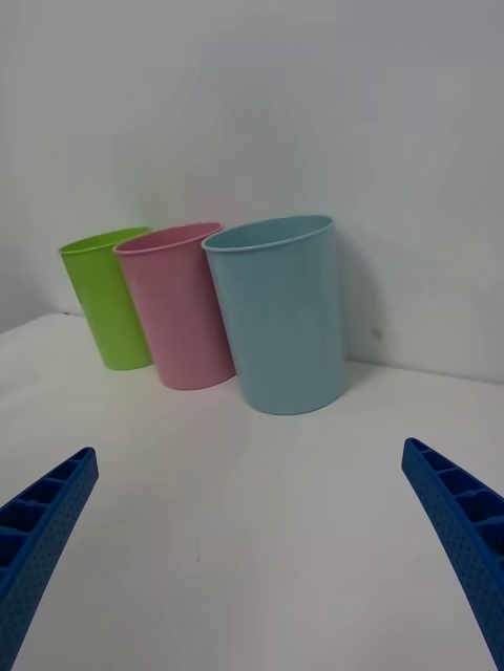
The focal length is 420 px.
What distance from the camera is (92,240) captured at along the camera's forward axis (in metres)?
0.768

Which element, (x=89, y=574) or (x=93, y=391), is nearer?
(x=89, y=574)

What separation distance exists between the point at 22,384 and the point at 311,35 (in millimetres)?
722

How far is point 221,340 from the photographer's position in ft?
2.031

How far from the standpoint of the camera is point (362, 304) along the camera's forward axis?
582 millimetres

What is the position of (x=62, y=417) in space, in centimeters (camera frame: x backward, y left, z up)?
(-63.1, 28.4, -12.2)

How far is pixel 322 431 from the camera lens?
0.492 m

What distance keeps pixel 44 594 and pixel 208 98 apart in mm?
620

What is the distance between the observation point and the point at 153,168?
699mm

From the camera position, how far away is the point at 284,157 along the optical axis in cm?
55.3

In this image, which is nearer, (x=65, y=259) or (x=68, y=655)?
(x=68, y=655)

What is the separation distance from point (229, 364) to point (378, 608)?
1.303 feet

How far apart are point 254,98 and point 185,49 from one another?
0.130 meters

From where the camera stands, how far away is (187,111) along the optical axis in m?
0.609

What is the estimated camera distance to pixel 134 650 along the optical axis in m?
0.301

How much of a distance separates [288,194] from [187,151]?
0.190 metres

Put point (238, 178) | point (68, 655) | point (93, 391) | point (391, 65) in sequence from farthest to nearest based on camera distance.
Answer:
point (93, 391) → point (238, 178) → point (391, 65) → point (68, 655)

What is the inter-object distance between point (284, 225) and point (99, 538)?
43.7cm

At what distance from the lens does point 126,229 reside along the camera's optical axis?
777 mm

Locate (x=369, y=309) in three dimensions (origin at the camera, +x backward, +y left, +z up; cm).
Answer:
(-58.0, -17.0, 4.1)

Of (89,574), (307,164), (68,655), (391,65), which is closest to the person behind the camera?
(68,655)

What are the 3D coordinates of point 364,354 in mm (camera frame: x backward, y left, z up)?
(-616, -175, -24)

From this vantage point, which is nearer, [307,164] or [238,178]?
[307,164]
